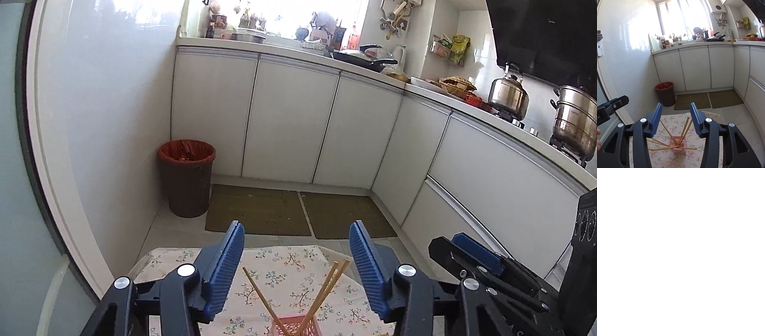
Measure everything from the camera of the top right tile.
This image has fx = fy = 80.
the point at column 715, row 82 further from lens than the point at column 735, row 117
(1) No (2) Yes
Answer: 2
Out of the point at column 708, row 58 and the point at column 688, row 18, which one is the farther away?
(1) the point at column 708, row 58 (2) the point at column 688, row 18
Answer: 2
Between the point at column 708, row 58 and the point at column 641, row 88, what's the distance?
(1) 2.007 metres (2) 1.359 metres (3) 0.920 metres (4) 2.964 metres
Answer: 3
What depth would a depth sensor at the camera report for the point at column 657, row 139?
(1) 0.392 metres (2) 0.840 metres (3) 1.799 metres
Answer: 1
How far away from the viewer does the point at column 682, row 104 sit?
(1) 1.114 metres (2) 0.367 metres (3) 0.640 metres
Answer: 1
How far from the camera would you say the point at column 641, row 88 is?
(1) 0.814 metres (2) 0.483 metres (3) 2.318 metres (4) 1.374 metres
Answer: 1
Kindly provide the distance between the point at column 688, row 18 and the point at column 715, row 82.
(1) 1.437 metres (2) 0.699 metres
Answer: 1
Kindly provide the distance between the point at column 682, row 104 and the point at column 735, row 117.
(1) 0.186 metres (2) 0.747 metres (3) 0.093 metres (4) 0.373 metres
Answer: 2
